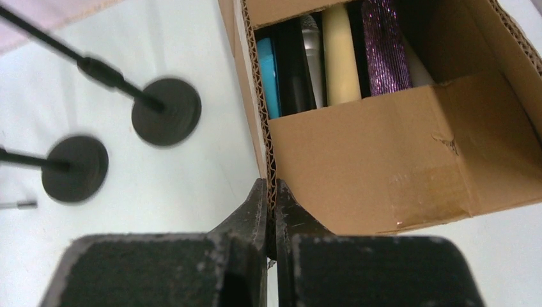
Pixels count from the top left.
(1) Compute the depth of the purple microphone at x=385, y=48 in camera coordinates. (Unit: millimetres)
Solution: Roughly 216 mm
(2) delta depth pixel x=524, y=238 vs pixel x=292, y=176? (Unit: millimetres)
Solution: Roughly 111 mm
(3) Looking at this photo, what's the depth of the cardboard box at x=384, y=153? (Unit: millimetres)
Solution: Roughly 184 mm
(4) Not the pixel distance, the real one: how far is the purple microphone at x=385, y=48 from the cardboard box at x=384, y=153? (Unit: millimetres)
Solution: Roughly 90 mm
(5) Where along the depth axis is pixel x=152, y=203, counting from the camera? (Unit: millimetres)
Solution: Roughly 392 mm
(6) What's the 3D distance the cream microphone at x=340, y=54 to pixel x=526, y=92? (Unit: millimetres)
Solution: Roughly 122 mm
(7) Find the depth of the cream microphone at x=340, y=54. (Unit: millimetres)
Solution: Roughly 210 mm
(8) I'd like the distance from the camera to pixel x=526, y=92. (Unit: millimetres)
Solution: Roughly 172 mm
